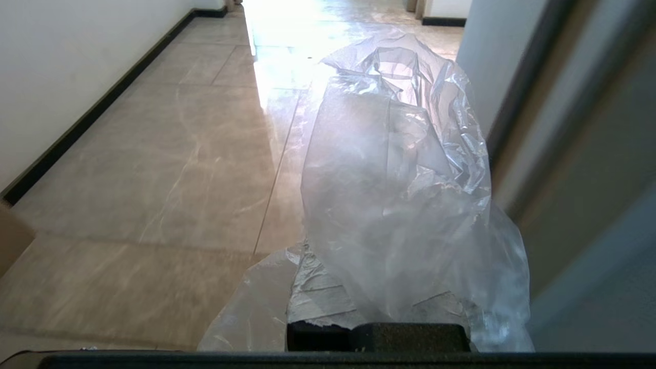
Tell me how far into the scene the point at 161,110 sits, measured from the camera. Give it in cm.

Around 131.8 cm.

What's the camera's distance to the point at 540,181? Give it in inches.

Around 10.3 in.

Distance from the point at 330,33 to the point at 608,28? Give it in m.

Around 1.814 m.

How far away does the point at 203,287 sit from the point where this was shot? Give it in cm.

Around 80.1 cm.

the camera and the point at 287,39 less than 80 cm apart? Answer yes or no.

No.

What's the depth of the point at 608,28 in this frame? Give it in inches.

Around 7.5 in.

